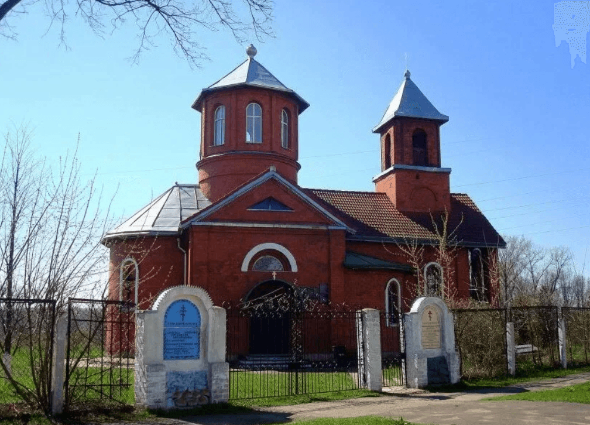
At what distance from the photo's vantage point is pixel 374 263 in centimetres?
2262

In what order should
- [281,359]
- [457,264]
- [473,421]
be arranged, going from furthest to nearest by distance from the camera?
[457,264] > [281,359] > [473,421]

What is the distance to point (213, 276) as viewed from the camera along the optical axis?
67.7 ft

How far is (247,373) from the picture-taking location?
1659 cm

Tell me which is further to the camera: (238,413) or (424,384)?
(424,384)

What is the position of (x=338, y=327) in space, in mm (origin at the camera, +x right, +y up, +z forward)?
(1414, -3781, 20953)

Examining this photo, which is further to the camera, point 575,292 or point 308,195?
point 575,292

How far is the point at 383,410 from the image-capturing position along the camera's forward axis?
1179cm

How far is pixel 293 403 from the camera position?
12625 millimetres

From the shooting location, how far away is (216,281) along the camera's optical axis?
813 inches

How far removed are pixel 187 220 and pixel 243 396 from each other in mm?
8666

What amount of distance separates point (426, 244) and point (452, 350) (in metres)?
10.1

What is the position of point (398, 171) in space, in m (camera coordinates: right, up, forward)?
(4.41, 1.75, 27.03)

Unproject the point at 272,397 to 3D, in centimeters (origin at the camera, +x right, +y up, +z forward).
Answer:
(-46, -379, 1303)

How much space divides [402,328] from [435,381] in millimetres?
1450

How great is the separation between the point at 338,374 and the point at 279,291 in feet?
17.6

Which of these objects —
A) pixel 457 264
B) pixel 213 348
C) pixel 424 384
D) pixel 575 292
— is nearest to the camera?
pixel 213 348

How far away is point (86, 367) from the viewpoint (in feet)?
37.2

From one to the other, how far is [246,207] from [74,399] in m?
10.9

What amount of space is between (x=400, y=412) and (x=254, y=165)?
47.3ft

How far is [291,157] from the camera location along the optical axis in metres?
25.5

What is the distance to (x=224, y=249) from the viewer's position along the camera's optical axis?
2083 cm

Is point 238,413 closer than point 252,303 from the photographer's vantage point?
Yes
